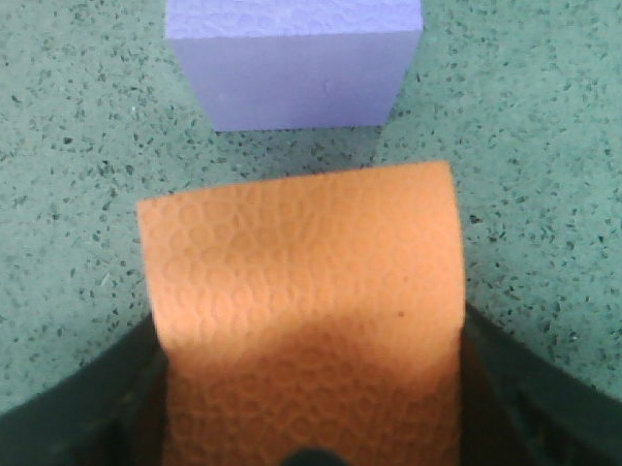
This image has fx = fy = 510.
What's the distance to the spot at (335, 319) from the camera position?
0.09 m.
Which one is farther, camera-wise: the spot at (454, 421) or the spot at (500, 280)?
The spot at (500, 280).
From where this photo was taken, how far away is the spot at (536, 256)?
0.17 m.
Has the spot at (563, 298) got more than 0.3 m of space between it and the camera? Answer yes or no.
No.
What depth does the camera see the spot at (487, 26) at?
0.18 m.
